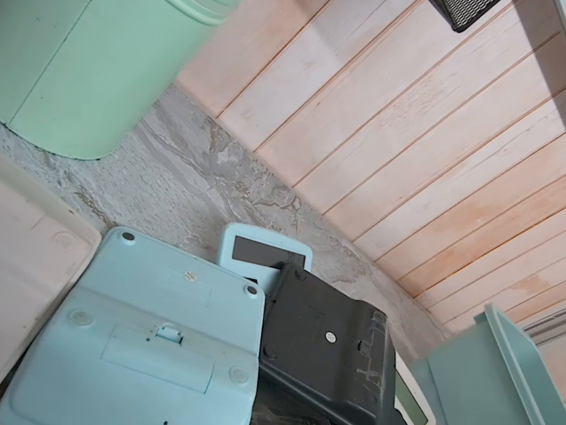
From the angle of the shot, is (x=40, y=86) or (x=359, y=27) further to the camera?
(x=359, y=27)

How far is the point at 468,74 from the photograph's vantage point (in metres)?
0.50

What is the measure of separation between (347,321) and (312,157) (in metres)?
0.27

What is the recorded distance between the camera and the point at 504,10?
1.492 ft

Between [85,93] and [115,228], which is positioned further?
[115,228]

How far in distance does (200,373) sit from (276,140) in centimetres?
37.2

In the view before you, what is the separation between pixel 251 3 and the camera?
0.45 metres

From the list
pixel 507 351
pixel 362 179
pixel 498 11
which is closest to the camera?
pixel 507 351

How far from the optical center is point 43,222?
0.23m

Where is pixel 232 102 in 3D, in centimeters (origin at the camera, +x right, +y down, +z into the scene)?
(-5.9, -12.2, 51.7)

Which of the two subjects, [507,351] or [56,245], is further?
[507,351]

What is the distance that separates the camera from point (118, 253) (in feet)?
0.88

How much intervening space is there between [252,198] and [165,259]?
0.590 feet

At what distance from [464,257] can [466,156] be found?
7.99 inches

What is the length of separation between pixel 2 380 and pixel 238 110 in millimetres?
385

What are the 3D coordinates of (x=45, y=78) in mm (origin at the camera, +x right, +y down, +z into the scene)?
(-137, -72, 261)

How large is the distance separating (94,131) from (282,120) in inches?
10.92

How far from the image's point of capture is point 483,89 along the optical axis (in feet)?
1.67

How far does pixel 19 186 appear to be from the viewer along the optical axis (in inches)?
9.17

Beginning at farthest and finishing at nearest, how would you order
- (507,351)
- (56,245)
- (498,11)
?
(498,11)
(507,351)
(56,245)

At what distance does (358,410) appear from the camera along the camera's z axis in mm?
280

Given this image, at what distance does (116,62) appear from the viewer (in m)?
0.26

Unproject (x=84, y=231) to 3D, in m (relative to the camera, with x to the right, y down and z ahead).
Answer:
(-0.111, 0.012, 0.244)
